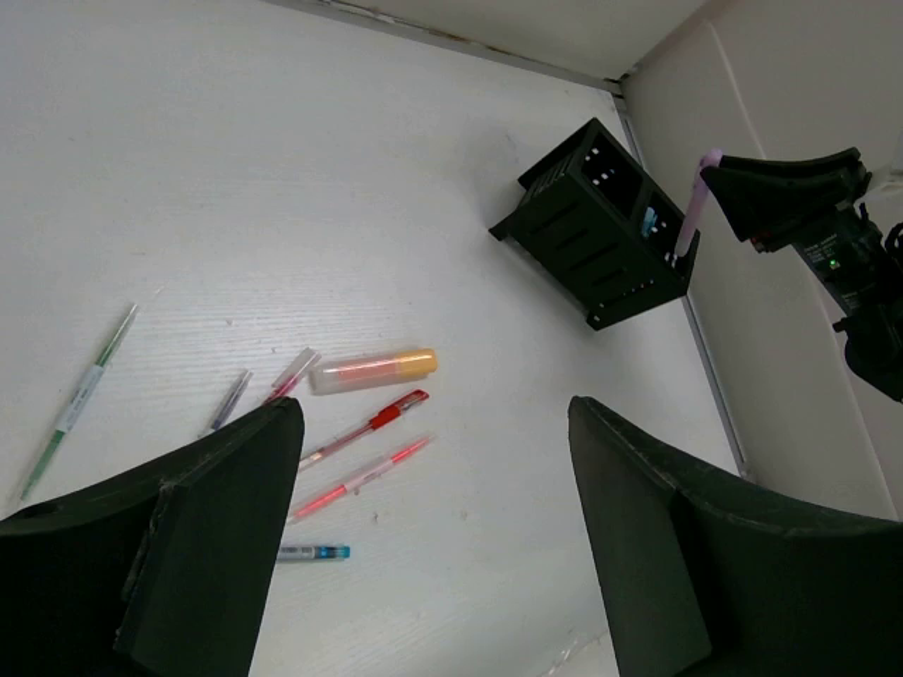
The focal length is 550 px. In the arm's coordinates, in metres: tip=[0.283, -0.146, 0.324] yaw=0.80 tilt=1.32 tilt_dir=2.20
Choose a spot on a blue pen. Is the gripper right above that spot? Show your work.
Blue pen: pixel (313, 552)
Going straight down, the gripper lands at: (210, 507)
Error right in the image: about 0.078 m
Error up in the image: about -0.030 m
Image right, in the arm's axes = (cos(yaw), sin(yaw)) = (cos(0.80), sin(0.80)) = (0.697, 0.717)
Image up, in the arm's axes = (-sin(yaw), cos(yaw)) = (-0.717, 0.697)
Move = error right * image right + error up * image up = 0.078 * (0.697, 0.717) + (-0.030) * (-0.717, 0.697) = (0.076, 0.035) m
New position = tip + move = (0.283, -0.146) + (0.076, 0.035) = (0.359, -0.111) m
Distance to move = sqrt(0.076^2 + 0.035^2) = 0.084 m
Lined up (within 0.02 m)? 0.084 >= 0.02, so no
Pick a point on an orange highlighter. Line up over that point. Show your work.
Orange highlighter: pixel (373, 370)
Going straight down, the gripper lands at: (210, 507)
Error right in the image: about 0.113 m
Error up in the image: about 0.120 m
Image right, in the arm's axes = (cos(yaw), sin(yaw)) = (cos(0.80), sin(0.80)) = (0.697, 0.717)
Image up, in the arm's axes = (-sin(yaw), cos(yaw)) = (-0.717, 0.697)
Move = error right * image right + error up * image up = 0.113 * (0.697, 0.717) + 0.120 * (-0.717, 0.697) = (-0.007, 0.165) m
New position = tip + move = (0.283, -0.146) + (-0.007, 0.165) = (0.276, 0.019) m
Distance to move = sqrt((-0.007)^2 + 0.165^2) = 0.165 m
Lined up before the move (within 0.02 m)? 0.165 >= 0.02, so no
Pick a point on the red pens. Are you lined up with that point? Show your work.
Red pens: pixel (361, 432)
Going straight down, the gripper lands at: (210, 507)
Error right in the image: about 0.111 m
Error up in the image: about 0.066 m
Image right, in the arm's axes = (cos(yaw), sin(yaw)) = (cos(0.80), sin(0.80)) = (0.697, 0.717)
Image up, in the arm's axes = (-sin(yaw), cos(yaw)) = (-0.717, 0.697)
Move = error right * image right + error up * image up = 0.111 * (0.697, 0.717) + 0.066 * (-0.717, 0.697) = (0.030, 0.126) m
New position = tip + move = (0.283, -0.146) + (0.030, 0.126) = (0.313, -0.020) m
Distance to move = sqrt(0.030^2 + 0.126^2) = 0.130 m
Lined up (within 0.02 m)? 0.130 >= 0.02, so no
